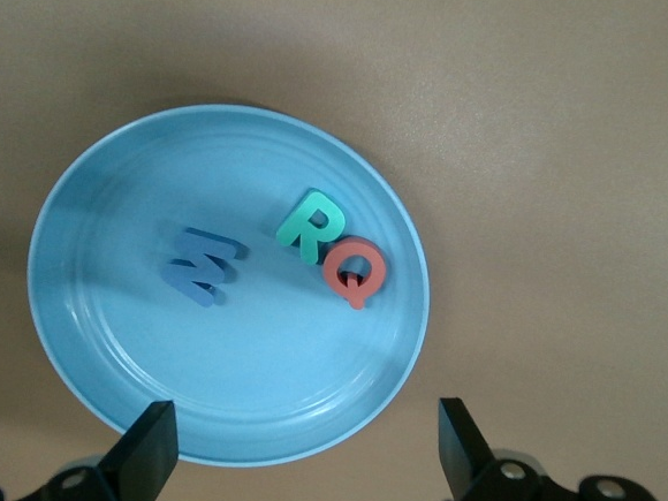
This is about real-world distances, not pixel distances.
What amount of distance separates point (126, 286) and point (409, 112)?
17.3 cm

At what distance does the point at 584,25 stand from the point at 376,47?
0.331 feet

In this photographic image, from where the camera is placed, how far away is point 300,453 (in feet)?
0.83

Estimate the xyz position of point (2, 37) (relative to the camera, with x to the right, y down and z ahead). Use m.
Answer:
(-0.152, -0.098, 0.202)

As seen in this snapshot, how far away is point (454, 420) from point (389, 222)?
0.367 feet

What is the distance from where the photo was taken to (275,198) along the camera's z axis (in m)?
0.23

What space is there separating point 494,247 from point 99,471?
206mm

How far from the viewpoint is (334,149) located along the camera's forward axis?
0.20 m

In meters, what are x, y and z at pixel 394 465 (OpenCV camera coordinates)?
(0.039, 0.139, 0.289)

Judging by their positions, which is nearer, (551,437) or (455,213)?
(455,213)

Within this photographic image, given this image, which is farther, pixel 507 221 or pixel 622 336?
pixel 622 336

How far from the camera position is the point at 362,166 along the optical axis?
20.2cm

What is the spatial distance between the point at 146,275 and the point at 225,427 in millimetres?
99

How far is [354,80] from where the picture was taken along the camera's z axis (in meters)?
0.21

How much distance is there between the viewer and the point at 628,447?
0.955 ft

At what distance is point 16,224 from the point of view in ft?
0.76

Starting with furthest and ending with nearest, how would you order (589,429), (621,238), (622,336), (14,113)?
(589,429), (622,336), (621,238), (14,113)

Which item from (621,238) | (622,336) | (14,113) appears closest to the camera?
(14,113)

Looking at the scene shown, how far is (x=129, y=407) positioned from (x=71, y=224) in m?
0.11

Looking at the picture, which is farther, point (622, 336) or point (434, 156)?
point (622, 336)

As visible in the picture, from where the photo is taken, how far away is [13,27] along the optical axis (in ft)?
0.66

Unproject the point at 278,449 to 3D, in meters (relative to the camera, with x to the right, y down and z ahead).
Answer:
(-0.032, 0.114, 0.256)

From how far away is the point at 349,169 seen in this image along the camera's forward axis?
8.32 inches
